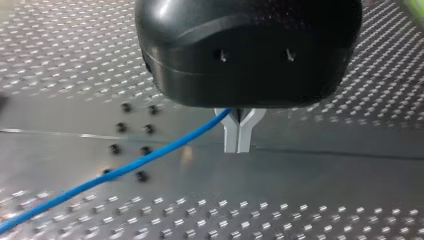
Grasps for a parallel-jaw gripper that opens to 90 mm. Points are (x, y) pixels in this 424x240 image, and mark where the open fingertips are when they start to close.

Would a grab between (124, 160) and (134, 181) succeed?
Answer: Yes

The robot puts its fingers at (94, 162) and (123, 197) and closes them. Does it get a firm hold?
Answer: Yes

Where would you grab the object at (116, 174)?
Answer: [[126, 157], [140, 180]]

